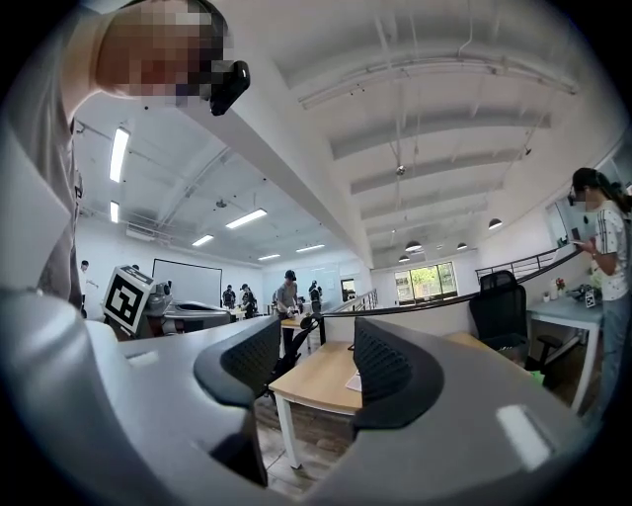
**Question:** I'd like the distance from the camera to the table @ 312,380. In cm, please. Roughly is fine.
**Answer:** Around 65 centimetres

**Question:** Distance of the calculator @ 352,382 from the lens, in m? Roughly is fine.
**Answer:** Around 0.58 metres

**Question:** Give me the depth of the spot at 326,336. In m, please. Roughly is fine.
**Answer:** Around 1.33 metres

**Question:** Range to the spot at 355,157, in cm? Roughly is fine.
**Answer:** Around 277 centimetres

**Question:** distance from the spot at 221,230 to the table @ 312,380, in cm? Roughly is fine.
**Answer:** Around 570 centimetres

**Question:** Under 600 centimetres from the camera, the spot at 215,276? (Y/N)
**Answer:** Y

